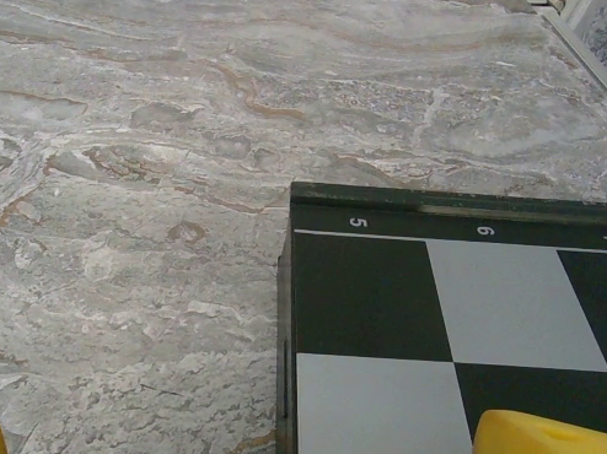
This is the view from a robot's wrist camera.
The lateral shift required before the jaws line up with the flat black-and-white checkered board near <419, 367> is 4.5 centimeters to the right.
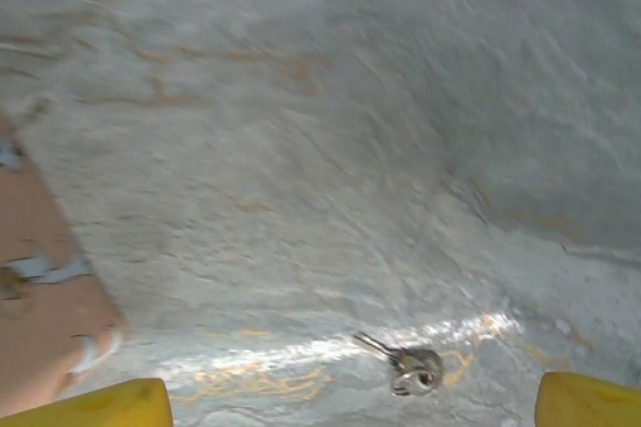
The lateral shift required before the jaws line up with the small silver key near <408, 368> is 2.0 centimeters to the right.
